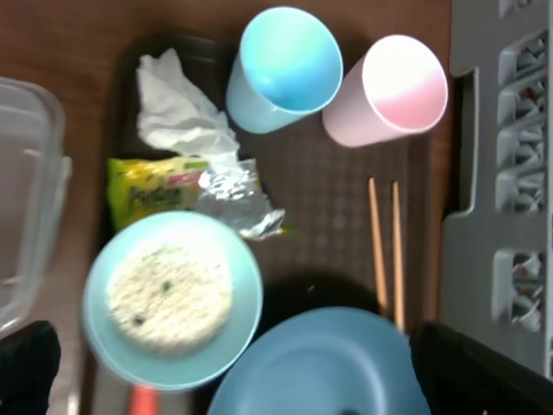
The left/right gap between the gripper fingers and the blue plate located at (164, 374) measures 5.0 centimeters to the left.
To line the gripper up with the blue cup located at (287, 68), it needs to move 4.1 centimeters to the right.
Only counting the approach direction, the pink cup located at (387, 105) is forward of the fingertip plane by 26.3 centimeters.
To aim directly at the blue plate located at (164, 374), the end effector must shift, in its own camera frame, down.
Taken left-right from the claw, the pink cup located at (387, 105) is located 13.1 centimeters to the right.
